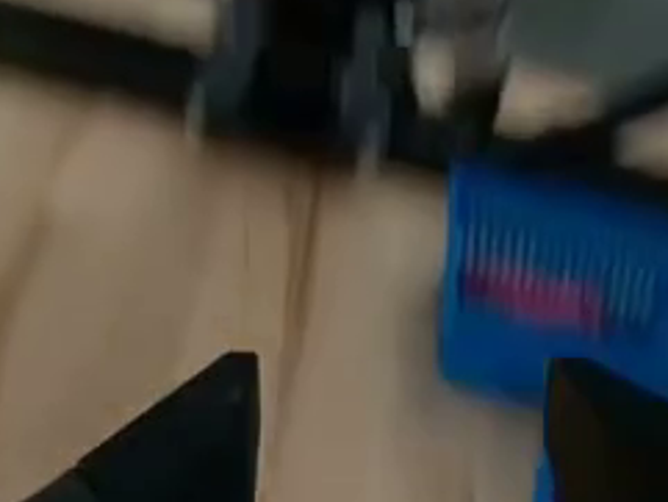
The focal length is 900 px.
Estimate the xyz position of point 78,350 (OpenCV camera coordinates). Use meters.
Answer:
(-0.114, 0.045, 0.402)

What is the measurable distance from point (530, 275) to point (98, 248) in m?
0.235

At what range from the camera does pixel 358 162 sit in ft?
1.820

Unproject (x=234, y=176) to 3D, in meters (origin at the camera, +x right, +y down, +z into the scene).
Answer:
(-0.059, -0.044, 0.530)

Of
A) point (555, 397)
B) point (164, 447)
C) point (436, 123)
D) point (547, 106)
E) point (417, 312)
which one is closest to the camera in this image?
point (164, 447)

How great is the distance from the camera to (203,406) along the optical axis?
8.8cm

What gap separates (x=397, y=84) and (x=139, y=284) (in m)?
0.226

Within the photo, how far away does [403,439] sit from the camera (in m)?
0.410

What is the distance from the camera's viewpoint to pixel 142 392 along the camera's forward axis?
393mm

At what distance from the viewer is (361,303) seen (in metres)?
0.473

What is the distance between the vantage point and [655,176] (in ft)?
2.003

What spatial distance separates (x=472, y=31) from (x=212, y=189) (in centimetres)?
17.2

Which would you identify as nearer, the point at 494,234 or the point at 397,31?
the point at 494,234

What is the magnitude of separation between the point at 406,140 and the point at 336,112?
4.8 cm

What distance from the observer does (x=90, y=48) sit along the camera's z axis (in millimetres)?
570

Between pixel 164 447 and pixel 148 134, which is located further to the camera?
pixel 148 134

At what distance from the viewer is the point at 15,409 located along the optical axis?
1.217ft

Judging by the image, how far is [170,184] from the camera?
0.510 metres

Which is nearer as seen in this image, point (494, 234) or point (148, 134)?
point (494, 234)

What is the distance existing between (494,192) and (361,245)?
3.17 inches

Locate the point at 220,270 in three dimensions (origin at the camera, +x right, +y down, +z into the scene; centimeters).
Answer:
(-5.9, 1.0, 46.5)

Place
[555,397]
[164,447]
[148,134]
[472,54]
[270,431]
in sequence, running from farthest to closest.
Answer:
[148,134], [472,54], [270,431], [555,397], [164,447]

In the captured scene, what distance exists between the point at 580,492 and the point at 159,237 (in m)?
0.399
